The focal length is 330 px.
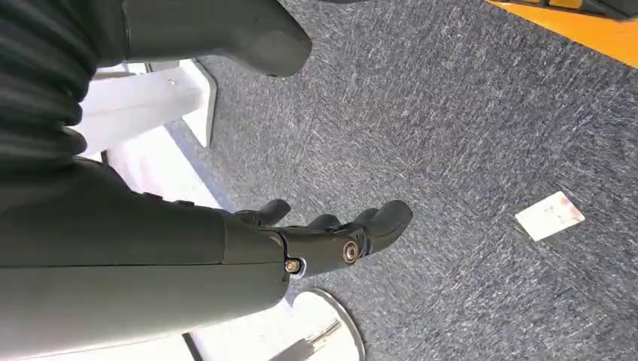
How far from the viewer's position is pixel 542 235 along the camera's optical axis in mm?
568

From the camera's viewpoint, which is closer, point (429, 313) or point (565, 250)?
point (565, 250)

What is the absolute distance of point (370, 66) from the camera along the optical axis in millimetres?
723

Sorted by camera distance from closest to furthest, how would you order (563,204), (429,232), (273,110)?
1. (563,204)
2. (429,232)
3. (273,110)

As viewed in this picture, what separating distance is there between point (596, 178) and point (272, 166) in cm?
85.6

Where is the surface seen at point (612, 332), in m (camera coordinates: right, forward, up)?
(0.495, 0.546, -0.252)

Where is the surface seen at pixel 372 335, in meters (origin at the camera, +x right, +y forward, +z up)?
(0.166, 1.012, -0.476)

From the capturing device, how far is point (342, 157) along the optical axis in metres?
0.868

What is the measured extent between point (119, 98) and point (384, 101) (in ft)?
3.230

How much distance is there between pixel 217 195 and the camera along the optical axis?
1.498m

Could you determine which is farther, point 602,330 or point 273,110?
point 273,110

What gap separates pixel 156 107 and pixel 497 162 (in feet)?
3.823

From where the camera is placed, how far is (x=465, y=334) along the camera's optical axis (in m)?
0.757

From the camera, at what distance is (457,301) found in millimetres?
744

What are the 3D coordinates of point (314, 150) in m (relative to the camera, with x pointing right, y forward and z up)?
(-0.013, 0.941, 0.095)

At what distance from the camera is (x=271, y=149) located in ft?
3.578

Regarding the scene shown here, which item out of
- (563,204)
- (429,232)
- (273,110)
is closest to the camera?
(563,204)

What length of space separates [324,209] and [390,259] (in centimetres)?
24.8

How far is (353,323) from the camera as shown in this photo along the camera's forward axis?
3.467 feet

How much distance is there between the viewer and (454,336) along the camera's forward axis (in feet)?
2.564

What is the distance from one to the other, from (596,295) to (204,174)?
1.428 m

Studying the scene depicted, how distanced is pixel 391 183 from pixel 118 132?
1.015 meters

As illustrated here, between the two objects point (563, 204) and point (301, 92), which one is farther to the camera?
point (301, 92)
